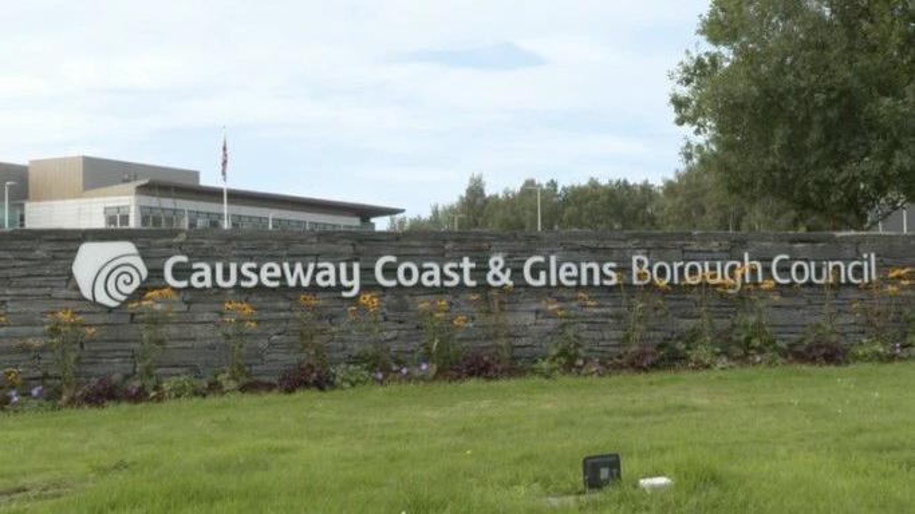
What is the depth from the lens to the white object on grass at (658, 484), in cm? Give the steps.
Opposite edges: (638, 485), (673, 481)
True size across the view ~ 18.7 cm
Apparent size = sqrt((673 - 638)**2 + (485 - 481)**2) = 35 px
Focal length ~ 1040 px
Depth = focal length * true size / apparent size = 1040 * 18.7 / 35 = 555.7 cm
